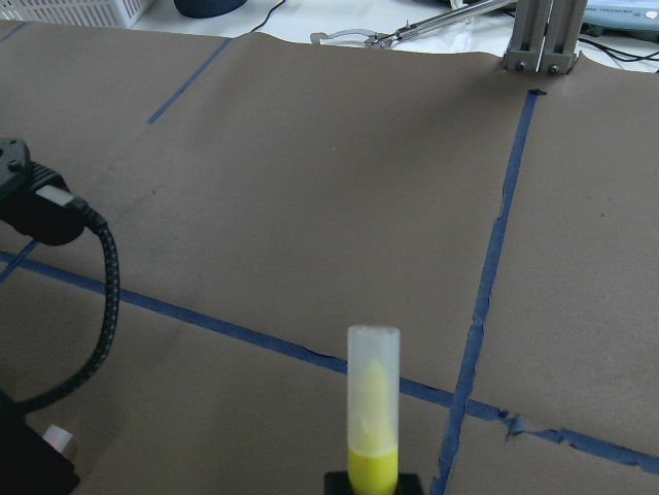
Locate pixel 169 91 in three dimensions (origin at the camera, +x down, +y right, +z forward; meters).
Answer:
(-0.190, -0.198, 0.584)

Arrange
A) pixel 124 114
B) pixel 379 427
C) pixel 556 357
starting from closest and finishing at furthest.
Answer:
pixel 379 427
pixel 556 357
pixel 124 114

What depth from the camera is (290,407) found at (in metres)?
0.313

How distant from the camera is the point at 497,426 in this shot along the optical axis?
0.289 m

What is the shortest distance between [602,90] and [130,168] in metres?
0.488

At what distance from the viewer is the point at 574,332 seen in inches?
12.61

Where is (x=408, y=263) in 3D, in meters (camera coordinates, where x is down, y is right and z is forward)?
(0.014, 0.061, 0.375)

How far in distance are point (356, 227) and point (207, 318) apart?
142 millimetres

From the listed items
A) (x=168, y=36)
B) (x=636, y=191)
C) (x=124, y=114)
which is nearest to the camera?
(x=636, y=191)

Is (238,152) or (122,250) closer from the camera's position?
(122,250)

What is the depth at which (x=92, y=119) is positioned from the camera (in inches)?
22.37

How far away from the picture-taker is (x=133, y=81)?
61.1cm

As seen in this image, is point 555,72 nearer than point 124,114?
Yes

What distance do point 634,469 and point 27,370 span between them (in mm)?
411

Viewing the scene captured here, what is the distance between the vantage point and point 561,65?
19.10 inches

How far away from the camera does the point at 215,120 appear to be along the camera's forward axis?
533 millimetres

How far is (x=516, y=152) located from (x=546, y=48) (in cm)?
12.8

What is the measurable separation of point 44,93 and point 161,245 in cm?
36.3

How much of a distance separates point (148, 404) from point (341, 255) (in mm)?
179

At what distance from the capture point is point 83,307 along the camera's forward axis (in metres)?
0.389

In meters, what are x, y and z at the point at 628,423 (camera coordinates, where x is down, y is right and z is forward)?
(0.105, 0.176, 0.280)

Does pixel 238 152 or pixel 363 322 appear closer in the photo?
pixel 363 322

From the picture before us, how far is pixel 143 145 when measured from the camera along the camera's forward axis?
0.520 meters
